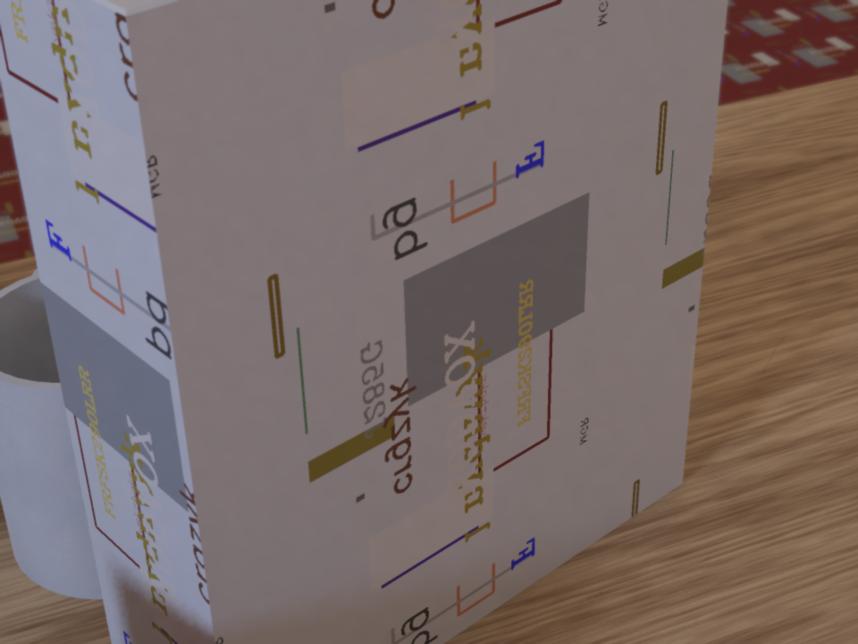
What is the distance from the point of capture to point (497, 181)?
1.141ft

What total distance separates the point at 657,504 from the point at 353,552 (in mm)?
133

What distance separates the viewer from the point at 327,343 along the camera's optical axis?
330 mm

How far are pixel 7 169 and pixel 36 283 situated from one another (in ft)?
6.622

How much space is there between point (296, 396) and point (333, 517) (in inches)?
1.63

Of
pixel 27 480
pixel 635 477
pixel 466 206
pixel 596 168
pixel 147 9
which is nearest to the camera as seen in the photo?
pixel 147 9

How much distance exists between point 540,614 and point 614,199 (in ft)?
0.413

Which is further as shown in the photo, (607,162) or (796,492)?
(796,492)

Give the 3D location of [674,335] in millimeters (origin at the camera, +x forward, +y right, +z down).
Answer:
(431, 73, 4)

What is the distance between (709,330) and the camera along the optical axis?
547 millimetres

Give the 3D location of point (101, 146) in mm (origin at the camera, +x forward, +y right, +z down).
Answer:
(289, -65, -35)

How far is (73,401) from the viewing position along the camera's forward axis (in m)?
0.356

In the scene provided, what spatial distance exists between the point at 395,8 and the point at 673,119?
111 millimetres

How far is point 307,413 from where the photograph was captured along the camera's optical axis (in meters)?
0.335

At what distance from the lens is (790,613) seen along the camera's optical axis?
421 mm

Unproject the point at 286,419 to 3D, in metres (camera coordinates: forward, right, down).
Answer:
(0.331, -0.033, 0.022)

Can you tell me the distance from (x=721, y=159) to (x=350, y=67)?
39.6 centimetres

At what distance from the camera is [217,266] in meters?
0.299

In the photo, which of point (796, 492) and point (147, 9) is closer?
point (147, 9)

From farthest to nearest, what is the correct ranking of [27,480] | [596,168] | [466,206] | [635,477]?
[635,477]
[27,480]
[596,168]
[466,206]

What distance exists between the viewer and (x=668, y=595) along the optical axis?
0.429m

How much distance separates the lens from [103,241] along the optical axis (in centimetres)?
30.6
